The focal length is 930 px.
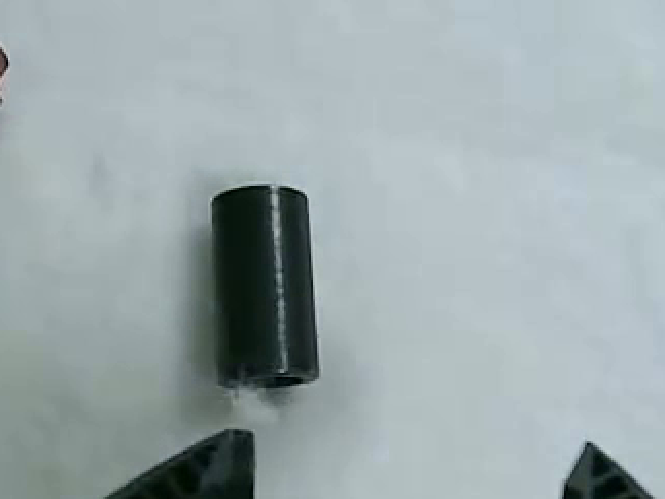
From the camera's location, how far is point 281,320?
15.8cm

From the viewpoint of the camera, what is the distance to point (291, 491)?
165mm

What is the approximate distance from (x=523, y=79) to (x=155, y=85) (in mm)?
73

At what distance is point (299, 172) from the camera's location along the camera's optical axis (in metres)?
0.182

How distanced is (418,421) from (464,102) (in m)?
0.064

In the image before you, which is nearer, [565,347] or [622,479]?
[622,479]

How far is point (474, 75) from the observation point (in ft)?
0.625

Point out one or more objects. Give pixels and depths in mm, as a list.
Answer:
- black sleeve [262, 289]: 159 mm

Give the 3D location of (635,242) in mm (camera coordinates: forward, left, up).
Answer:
(184, -59, 1)

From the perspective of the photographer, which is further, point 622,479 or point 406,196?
point 406,196

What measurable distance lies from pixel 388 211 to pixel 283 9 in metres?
0.047

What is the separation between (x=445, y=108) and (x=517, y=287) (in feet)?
0.127

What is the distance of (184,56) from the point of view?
186 millimetres

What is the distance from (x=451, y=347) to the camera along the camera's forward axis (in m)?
0.175

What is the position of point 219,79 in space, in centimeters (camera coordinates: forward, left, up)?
(18.6, 2.2, 3.3)

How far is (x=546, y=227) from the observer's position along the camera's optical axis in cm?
18.3

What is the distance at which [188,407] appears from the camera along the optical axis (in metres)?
0.168

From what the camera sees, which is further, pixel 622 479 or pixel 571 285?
pixel 571 285
